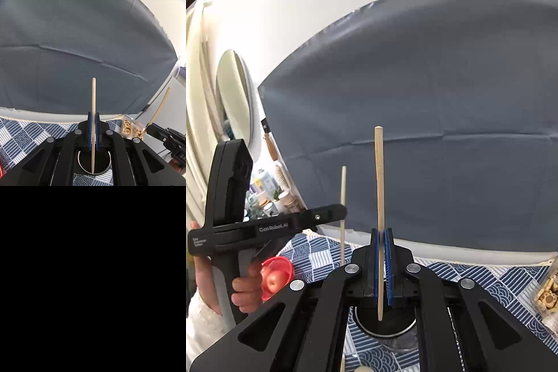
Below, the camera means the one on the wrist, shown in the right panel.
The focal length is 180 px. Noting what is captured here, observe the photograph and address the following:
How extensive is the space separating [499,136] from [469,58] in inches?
5.61

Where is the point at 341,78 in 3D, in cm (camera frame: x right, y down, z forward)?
(-6.9, -23.4, 33.0)

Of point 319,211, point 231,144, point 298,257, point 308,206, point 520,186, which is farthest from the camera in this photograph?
point 308,206

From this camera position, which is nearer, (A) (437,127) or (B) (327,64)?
(A) (437,127)

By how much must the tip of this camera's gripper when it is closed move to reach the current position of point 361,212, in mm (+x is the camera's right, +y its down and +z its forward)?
(-39, 44, 413)

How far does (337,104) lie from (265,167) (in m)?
0.558

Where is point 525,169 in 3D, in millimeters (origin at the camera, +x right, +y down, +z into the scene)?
(282, -33, 230)

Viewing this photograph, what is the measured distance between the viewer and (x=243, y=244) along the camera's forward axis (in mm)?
109

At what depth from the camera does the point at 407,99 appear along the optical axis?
291 millimetres

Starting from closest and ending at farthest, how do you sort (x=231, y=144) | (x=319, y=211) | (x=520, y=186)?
(x=231, y=144), (x=319, y=211), (x=520, y=186)

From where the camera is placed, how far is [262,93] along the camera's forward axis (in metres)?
0.484

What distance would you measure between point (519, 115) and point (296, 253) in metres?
0.746

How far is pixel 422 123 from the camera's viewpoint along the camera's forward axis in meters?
0.300

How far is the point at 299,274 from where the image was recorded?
1.610 feet

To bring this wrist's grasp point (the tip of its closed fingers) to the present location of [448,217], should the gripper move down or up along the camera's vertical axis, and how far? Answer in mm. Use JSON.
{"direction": "down", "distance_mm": 35}

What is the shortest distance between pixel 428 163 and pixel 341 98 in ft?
0.775

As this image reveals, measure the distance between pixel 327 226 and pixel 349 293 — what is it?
2.205 feet

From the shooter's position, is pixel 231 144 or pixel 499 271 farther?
pixel 499 271

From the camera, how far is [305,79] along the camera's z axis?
37.3cm

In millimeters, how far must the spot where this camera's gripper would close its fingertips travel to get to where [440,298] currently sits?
77

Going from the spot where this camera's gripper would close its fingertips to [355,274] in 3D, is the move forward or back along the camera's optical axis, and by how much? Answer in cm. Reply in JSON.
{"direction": "back", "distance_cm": 5.5}

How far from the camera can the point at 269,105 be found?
497mm

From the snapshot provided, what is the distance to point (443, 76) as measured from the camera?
0.236m

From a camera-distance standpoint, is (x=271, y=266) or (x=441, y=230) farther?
(x=271, y=266)

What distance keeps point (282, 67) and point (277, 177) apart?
1.487 ft

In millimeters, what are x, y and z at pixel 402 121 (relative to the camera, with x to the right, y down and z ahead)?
(58, -123, 319)

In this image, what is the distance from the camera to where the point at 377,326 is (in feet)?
0.624
